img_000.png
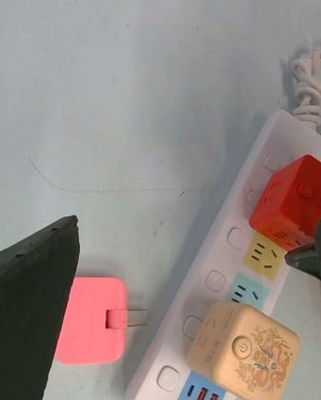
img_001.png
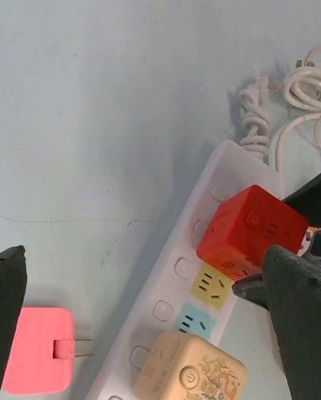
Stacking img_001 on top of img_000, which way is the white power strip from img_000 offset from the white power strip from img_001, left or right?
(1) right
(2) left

1

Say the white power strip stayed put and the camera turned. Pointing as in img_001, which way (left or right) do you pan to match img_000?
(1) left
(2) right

1

